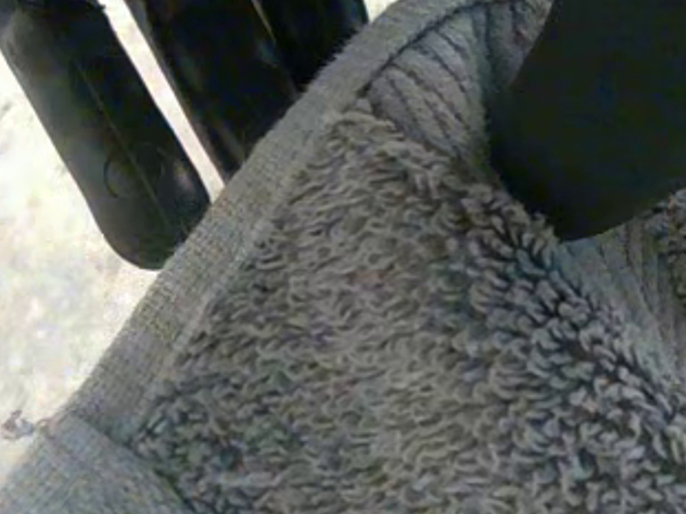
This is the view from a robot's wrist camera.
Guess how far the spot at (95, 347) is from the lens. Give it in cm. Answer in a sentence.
The distance from the camera to the spot at (95, 347) is 65.4 cm.
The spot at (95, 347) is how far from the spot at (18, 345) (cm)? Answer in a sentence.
The vector from the spot at (18, 345) to the spot at (95, 347) has a length of 5.4 cm.
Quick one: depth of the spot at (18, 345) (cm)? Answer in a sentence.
The range from the camera to the spot at (18, 345) is 64.1 cm.
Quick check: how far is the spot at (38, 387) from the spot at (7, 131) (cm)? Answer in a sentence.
Going straight from the spot at (38, 387) to the spot at (7, 131) covers 19.1 cm.
